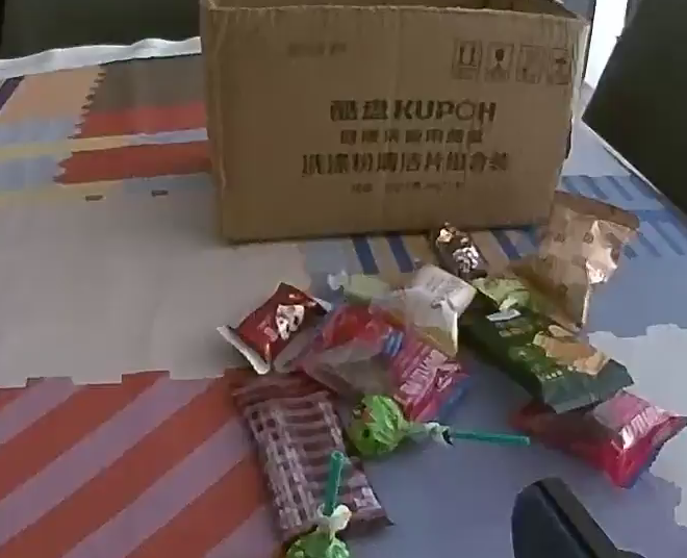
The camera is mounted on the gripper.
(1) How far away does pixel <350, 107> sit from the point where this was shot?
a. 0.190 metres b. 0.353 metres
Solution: b
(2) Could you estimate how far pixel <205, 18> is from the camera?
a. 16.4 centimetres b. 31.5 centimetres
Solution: b
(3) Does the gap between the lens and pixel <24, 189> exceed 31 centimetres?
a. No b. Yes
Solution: b
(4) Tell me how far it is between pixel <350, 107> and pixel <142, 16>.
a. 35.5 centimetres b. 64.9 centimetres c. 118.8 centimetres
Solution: b
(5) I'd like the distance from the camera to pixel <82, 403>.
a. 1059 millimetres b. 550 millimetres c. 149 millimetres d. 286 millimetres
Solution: d
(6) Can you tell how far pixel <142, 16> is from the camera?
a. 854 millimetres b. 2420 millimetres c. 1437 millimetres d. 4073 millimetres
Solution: a
